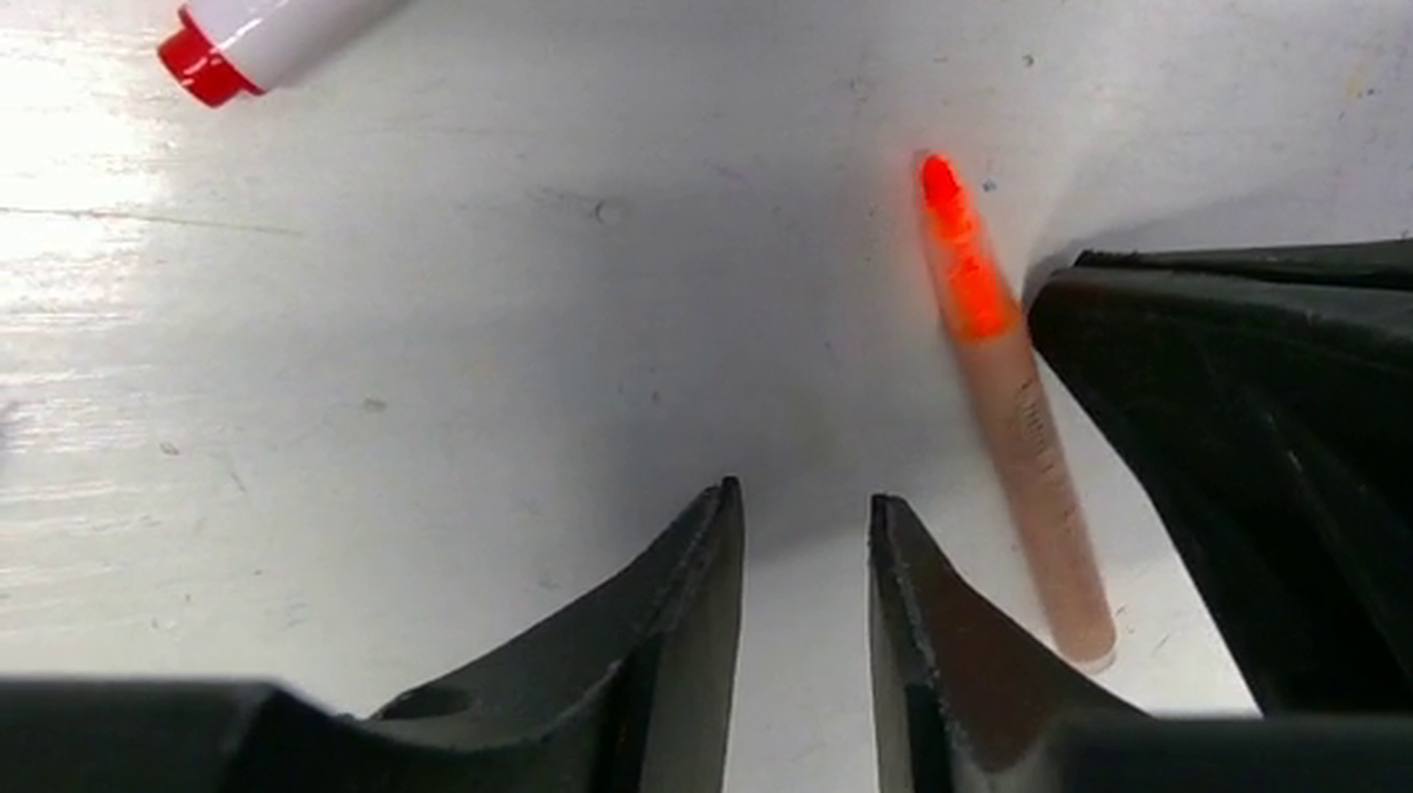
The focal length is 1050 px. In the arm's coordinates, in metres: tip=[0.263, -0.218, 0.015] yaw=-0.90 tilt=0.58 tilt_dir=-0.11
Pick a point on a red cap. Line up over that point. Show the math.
Red cap: pixel (192, 57)
Where the gripper would land: (787, 486)
Error right in the image ≈ -0.060 m
Error up in the image ≈ 0.068 m
Image right, in the arm's axes = (cos(yaw), sin(yaw)) = (cos(-0.90), sin(-0.90)) = (0.622, -0.783)
Image up, in the arm's axes = (-sin(yaw), cos(yaw)) = (0.783, 0.622)
Move = error right × image right + error up × image up = -0.060 × (0.622, -0.783) + 0.068 × (0.783, 0.622) = (0.016, 0.089) m
Target = tip + move = (0.263, -0.218) + (0.016, 0.089) = (0.279, -0.129) m
Distance to move = √(0.016² + 0.089²) = 0.090 m
Lined up already (within 0.02 m)? 0.090 ≥ 0.02, so no
